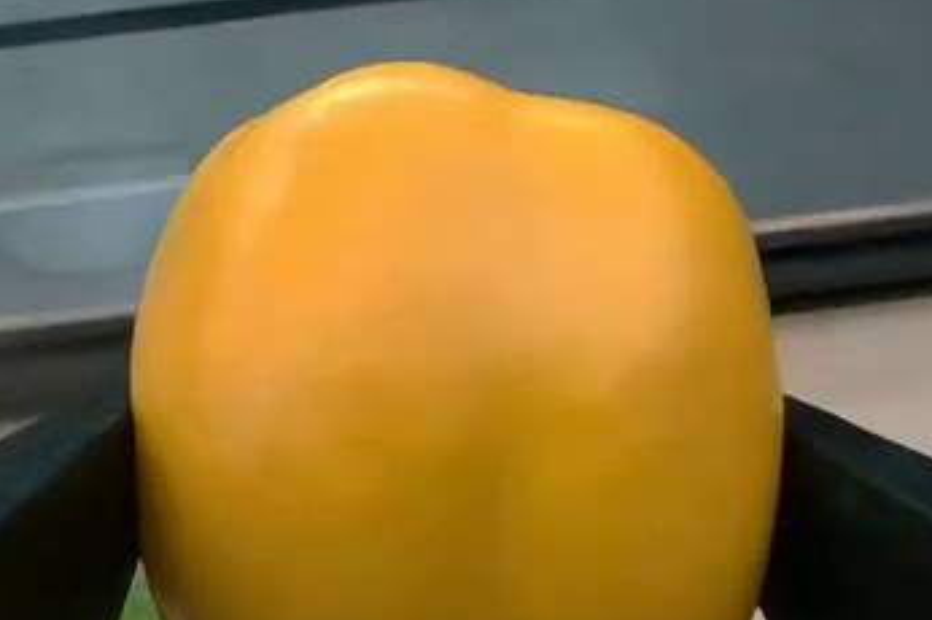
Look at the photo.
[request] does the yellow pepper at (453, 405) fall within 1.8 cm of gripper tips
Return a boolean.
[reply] false
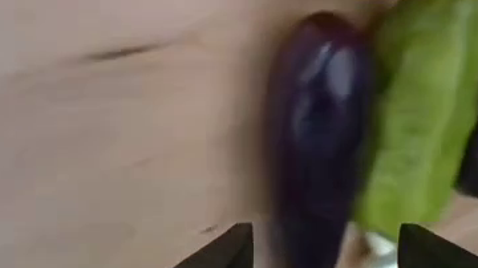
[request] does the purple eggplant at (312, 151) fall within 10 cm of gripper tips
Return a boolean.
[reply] true
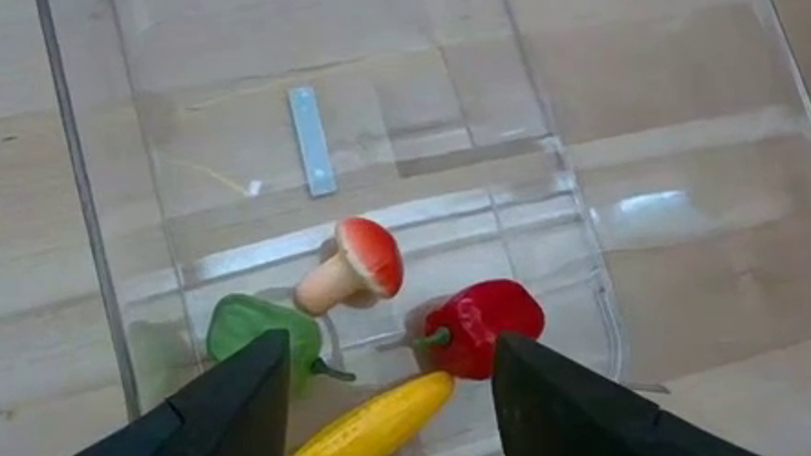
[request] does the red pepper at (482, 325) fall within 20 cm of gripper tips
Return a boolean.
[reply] true
